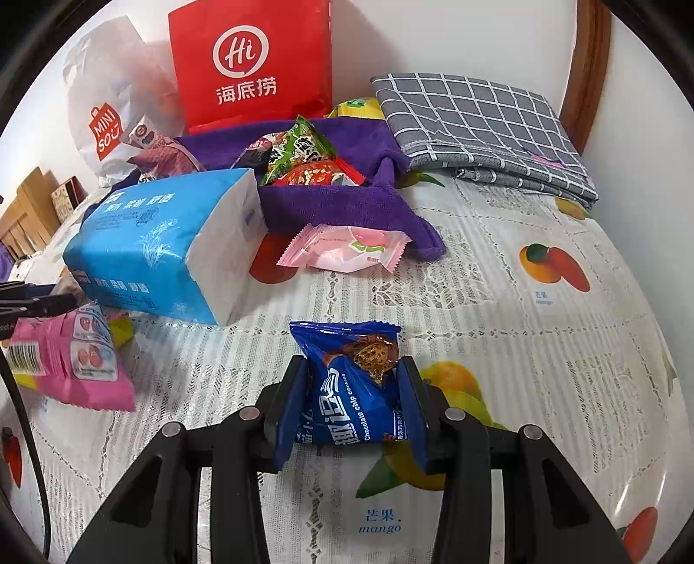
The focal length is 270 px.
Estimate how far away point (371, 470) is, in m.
0.095
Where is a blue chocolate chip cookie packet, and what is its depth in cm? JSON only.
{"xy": [352, 398], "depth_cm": 9.9}
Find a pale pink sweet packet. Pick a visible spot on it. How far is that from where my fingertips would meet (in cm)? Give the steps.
Where the fingertips would meet: at (355, 368), depth ≈ 12.9 cm
Pale pink sweet packet: at (343, 249), depth ≈ 14.4 cm
Ahead = object depth - fingertip depth = 14.4 - 12.9 = 1.5 cm
Right of the fingertips ≈ -0.6 cm
Down from the fingertips ≈ -6.1 cm
Distance = √(ahead² + right² + down²) = √(1.5² + (-0.6)² + (-6.1)²) = 6.3 cm
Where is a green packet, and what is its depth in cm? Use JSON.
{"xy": [302, 145], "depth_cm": 21.9}
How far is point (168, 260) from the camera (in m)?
0.103
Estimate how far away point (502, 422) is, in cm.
10.7
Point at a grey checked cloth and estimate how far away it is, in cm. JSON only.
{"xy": [499, 134], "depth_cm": 28.9}
